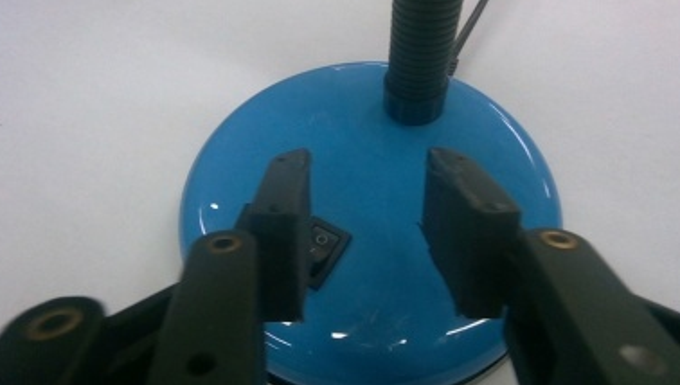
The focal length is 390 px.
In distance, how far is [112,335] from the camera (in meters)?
0.061

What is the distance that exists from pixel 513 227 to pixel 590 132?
139 millimetres

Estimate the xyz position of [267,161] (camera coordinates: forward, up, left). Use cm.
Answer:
(14.5, 1.2, 2.7)

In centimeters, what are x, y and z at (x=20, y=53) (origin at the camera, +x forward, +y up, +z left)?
(22.8, 8.3, 18.9)

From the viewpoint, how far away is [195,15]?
0.800ft

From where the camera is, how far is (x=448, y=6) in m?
0.118

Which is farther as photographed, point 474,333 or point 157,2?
point 157,2

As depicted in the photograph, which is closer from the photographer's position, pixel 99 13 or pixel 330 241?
pixel 330 241

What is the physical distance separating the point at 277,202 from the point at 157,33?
0.684 feet

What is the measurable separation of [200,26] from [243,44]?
0.115 ft

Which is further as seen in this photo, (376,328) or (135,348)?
(376,328)

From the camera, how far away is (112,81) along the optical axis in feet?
0.690

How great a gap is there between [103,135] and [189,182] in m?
0.078

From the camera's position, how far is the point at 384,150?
146 millimetres

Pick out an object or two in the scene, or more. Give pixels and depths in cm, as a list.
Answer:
- black rocker switch (328, 245): 12.5 cm

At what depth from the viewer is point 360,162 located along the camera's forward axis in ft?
0.470

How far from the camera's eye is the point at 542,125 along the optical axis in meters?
0.183

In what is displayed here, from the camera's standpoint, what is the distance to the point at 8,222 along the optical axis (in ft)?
0.534
